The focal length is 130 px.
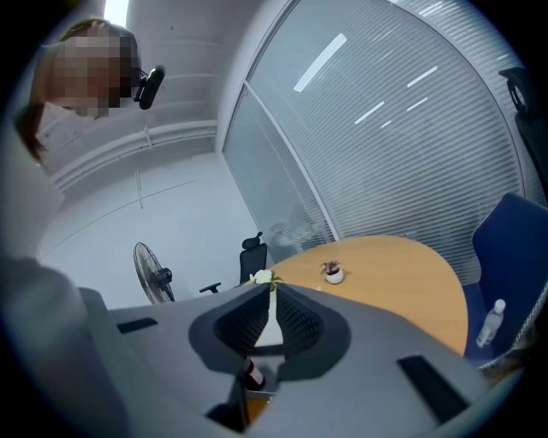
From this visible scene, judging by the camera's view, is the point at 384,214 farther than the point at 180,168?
No

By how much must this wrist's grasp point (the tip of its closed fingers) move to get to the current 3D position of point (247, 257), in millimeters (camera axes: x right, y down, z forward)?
(-351, 409, 1380)

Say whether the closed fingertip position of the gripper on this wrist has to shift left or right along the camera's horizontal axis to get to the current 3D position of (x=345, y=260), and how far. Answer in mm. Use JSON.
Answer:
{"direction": "right", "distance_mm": 323}

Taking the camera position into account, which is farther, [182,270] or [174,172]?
[174,172]

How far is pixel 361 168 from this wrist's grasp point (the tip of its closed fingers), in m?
0.729

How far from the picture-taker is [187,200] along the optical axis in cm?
157.8

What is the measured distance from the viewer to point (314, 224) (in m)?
0.978

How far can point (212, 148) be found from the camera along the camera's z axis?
1.950 meters

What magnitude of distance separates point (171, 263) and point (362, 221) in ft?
6.564

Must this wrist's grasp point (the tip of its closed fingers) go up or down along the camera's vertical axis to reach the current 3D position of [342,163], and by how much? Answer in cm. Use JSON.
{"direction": "up", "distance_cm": 36.8}

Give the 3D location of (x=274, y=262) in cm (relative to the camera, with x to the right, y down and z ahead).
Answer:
(-3.6, 60.2, 175.9)

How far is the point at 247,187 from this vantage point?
5.126ft

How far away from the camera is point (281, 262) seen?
38.86 inches

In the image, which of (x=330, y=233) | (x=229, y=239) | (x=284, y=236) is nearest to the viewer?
(x=330, y=233)

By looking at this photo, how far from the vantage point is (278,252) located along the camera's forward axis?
1.569 m

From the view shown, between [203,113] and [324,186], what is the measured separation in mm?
2541

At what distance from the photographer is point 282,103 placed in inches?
29.60

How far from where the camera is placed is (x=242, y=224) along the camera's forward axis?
1793 millimetres

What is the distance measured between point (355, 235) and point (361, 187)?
0.303 meters

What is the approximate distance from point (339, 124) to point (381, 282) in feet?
2.471

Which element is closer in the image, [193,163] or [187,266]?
[187,266]

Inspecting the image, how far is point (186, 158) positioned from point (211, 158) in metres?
0.408

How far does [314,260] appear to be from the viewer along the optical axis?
0.719 metres

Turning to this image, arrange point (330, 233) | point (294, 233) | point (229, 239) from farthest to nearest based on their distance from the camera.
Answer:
point (229, 239), point (294, 233), point (330, 233)

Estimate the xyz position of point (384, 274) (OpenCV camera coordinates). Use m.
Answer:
(0.340, 0.174, 0.322)

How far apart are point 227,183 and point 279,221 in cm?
112.0

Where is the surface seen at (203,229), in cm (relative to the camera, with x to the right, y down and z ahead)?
(-97.8, 13.7, 157.8)
